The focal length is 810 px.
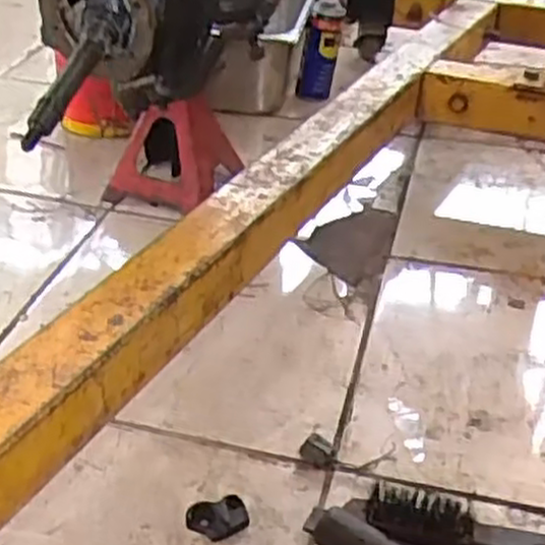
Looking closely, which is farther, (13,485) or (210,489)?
(210,489)

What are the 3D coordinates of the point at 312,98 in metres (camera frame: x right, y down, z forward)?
(0.073, -0.316, 1.521)

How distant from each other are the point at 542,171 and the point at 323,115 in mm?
474

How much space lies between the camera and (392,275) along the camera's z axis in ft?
3.554

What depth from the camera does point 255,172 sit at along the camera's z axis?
93.4cm

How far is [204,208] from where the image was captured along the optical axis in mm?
862

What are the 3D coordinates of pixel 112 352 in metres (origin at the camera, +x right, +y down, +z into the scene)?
(-0.133, 0.066, 0.670)

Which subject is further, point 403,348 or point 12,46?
point 12,46

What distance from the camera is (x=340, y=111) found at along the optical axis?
1079 mm

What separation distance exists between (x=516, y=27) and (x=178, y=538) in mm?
1172

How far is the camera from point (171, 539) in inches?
27.95

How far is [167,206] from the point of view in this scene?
117.2cm

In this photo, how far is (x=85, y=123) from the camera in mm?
1336

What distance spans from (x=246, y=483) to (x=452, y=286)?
0.434m

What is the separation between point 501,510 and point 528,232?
0.676 metres

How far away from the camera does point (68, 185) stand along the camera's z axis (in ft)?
4.166

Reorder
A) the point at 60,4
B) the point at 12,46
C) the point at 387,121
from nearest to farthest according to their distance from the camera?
the point at 60,4 < the point at 387,121 < the point at 12,46

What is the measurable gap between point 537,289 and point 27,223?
69.8 centimetres

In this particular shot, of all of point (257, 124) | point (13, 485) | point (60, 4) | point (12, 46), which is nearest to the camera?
point (13, 485)

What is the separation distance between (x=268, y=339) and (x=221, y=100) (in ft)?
1.989

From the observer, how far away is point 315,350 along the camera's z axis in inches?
37.15

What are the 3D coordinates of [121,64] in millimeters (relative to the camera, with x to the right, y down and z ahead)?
(-168, -229, 922)
